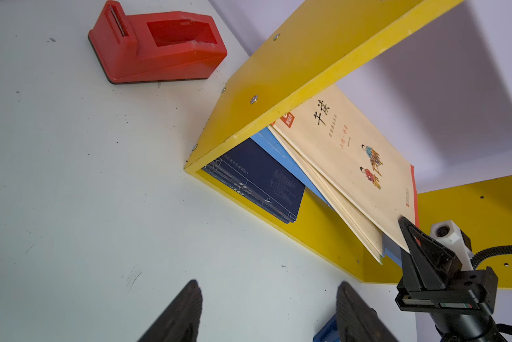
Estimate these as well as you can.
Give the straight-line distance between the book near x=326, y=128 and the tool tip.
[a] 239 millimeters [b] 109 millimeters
[a] 239 millimeters

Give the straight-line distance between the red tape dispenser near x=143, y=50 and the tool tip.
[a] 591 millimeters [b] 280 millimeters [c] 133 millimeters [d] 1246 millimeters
[b] 280 millimeters

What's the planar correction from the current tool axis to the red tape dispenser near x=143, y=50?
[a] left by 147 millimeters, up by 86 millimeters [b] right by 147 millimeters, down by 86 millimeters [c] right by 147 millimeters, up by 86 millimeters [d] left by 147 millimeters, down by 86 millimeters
[a] left by 147 millimeters, up by 86 millimeters

